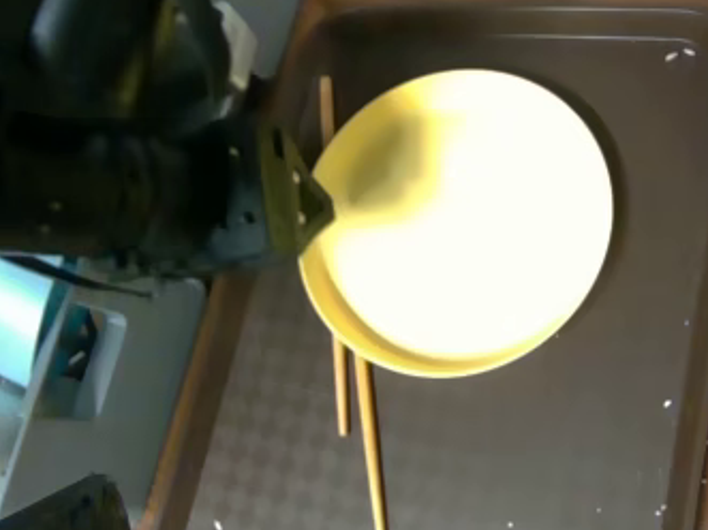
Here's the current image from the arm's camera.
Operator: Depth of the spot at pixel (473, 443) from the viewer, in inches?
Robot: 14.7 in
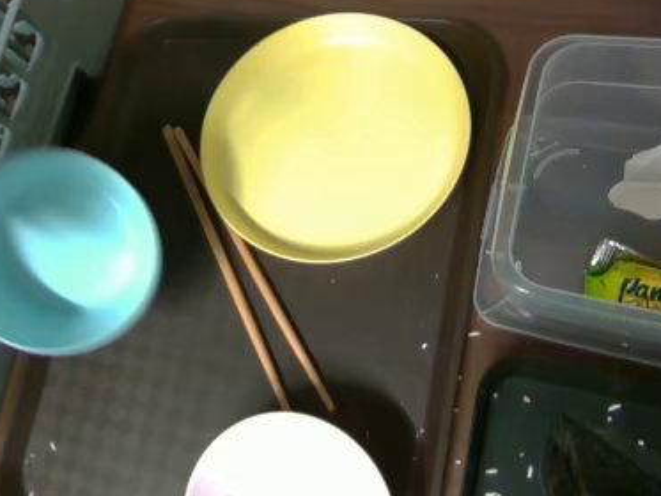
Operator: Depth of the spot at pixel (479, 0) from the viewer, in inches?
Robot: 16.8 in
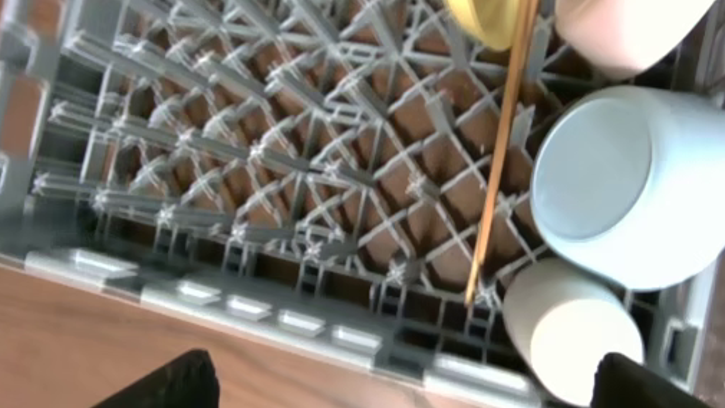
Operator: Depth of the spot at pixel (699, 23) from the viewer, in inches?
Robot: 11.1 in
